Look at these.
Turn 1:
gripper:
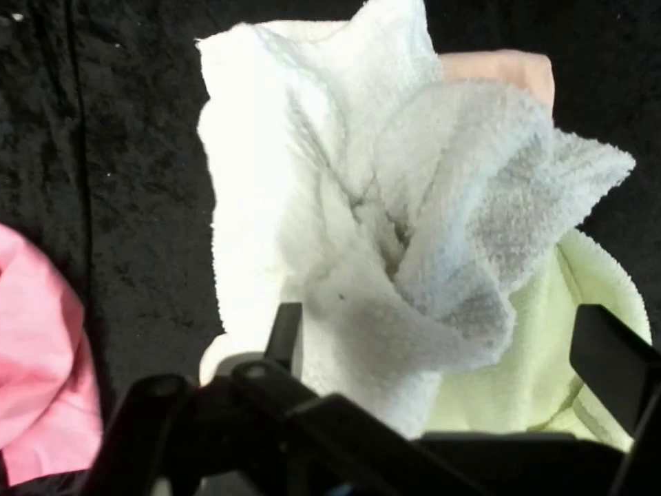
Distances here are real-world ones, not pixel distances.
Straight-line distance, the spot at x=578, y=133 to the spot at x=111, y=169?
288 mm
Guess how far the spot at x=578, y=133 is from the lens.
305 mm
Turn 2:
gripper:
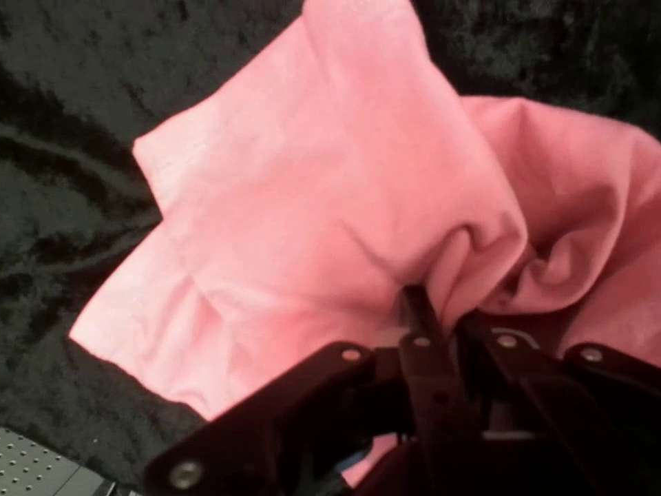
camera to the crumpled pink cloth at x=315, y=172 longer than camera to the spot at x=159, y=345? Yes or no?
no
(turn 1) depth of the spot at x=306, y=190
174 mm
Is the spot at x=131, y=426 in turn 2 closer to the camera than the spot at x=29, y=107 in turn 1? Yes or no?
yes
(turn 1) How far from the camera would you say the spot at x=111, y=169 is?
317 mm
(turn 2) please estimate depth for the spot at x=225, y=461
87 mm
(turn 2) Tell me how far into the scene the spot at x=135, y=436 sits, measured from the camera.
240 mm
